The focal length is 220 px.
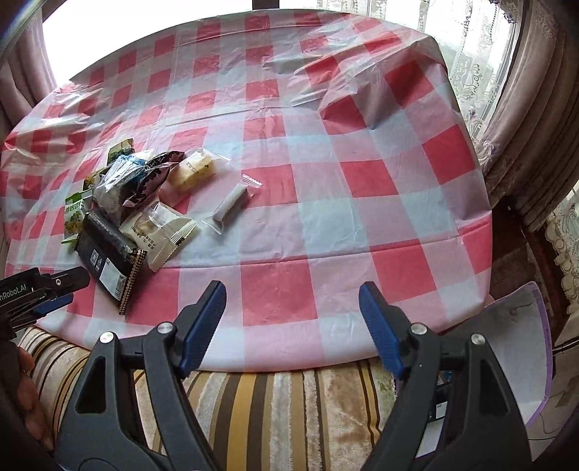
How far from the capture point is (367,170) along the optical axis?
242mm

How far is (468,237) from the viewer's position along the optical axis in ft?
0.61

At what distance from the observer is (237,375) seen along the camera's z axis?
127mm

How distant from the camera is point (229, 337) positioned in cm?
14.7

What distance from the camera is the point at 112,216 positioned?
18.3 cm

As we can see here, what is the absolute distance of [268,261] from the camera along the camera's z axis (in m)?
0.18

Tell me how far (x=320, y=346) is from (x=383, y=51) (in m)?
0.36

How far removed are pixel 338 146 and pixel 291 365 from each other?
24.3 cm

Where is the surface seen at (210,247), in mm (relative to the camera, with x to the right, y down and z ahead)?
(-74, 20, 189)

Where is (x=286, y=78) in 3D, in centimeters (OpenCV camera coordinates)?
(-1.2, -26.1, 33.5)

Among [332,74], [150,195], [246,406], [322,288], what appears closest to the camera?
[246,406]

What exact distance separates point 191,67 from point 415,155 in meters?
0.45

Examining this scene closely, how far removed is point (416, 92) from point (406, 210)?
0.16m

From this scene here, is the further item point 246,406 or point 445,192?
point 445,192

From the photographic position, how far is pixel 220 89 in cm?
33.6

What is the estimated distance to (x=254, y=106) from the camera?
1.032 feet

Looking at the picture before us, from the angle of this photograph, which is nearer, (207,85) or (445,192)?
(445,192)

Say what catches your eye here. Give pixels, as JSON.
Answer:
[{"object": "box", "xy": [521, 333]}]
